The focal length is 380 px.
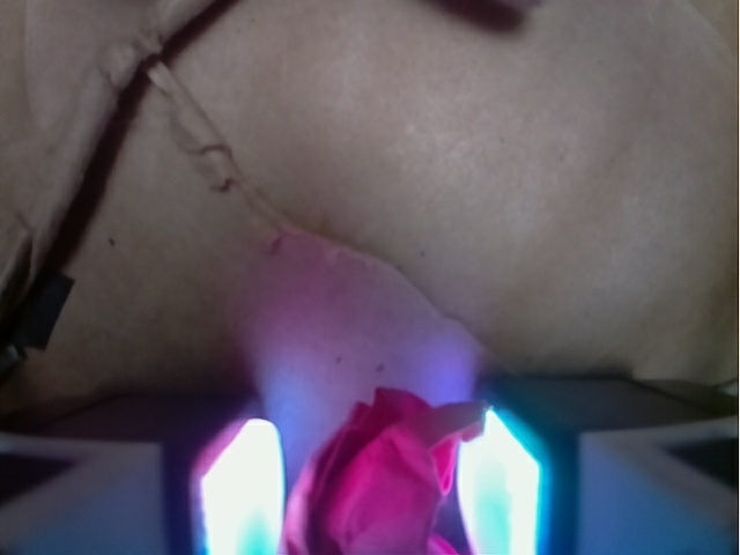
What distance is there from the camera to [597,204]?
0.175ft

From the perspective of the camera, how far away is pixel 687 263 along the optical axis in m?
0.055

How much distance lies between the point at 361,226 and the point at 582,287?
1.35 inches

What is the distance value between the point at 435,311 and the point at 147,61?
5.2 cm

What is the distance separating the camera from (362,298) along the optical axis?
5.6cm

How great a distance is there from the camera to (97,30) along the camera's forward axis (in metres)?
0.044

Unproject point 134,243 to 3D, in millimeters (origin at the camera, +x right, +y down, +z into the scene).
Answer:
(-30, -6, 52)

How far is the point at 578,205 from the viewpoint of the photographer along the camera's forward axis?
0.053 meters

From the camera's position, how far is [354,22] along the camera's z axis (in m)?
0.048

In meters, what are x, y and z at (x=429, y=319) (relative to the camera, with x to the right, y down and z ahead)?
(0.012, 0.005, 0.057)

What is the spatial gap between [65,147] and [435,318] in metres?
0.056

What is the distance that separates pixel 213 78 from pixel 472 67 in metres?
0.035

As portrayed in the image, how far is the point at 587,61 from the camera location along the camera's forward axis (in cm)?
5.0

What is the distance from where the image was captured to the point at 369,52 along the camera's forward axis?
49 millimetres

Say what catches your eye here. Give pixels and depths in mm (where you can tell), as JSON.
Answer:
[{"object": "red paper", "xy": [374, 468]}, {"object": "brown paper floor", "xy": [463, 172], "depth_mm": 53}]
